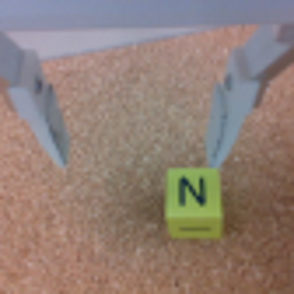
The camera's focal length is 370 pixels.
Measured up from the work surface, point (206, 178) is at 4 centimetres.
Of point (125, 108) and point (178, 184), point (125, 108) is lower.
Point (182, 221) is 3 centimetres above the work surface.
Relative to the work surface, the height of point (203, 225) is 2 centimetres.
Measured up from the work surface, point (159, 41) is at 0 centimetres.
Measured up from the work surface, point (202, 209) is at 3 centimetres.
